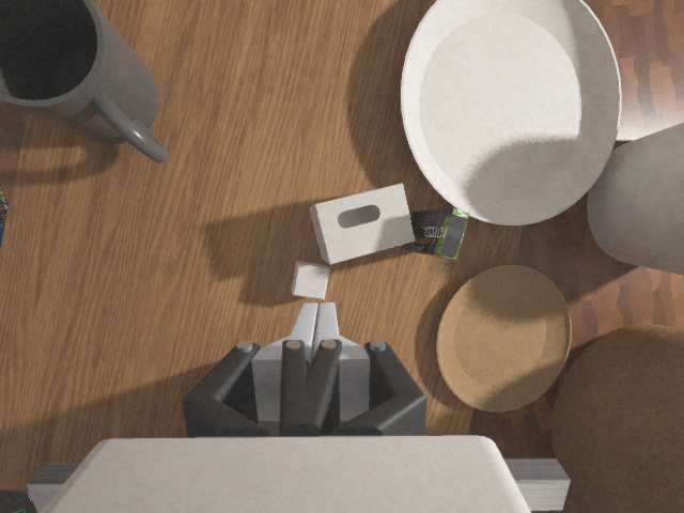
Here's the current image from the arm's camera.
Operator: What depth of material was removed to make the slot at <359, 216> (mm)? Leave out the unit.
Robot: 18
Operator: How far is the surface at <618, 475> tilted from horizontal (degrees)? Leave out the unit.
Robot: 87
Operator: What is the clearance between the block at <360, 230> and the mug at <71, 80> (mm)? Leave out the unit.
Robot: 97
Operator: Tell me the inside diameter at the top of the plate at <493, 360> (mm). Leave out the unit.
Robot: 132
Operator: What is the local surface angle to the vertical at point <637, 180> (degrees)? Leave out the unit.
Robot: 6
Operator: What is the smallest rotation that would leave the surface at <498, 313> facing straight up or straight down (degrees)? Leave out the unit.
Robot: 0
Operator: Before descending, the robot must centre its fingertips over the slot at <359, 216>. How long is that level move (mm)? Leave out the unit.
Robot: 62
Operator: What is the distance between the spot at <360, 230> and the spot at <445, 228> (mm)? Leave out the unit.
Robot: 56
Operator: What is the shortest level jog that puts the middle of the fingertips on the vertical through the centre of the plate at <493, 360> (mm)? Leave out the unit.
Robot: 193
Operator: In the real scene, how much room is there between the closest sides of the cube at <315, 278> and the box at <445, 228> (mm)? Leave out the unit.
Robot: 67
